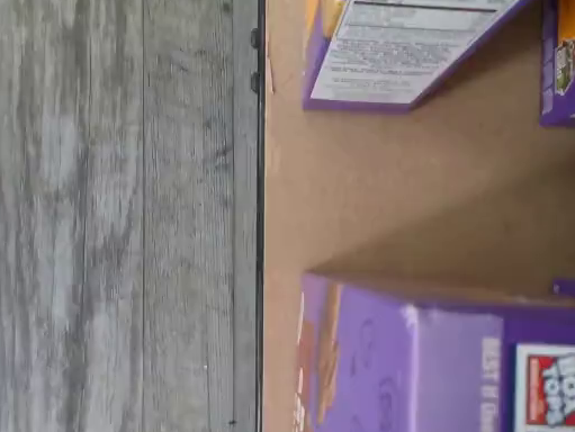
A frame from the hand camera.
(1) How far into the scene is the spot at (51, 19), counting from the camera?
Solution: 36.3 centimetres.
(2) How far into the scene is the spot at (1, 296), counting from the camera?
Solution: 35.4 centimetres.
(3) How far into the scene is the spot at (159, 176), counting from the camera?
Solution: 36.2 centimetres.
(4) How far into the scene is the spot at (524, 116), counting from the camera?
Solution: 30.1 centimetres.
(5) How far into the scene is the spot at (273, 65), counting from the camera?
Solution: 30.0 centimetres.
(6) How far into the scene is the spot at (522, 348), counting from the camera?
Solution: 9.4 centimetres.
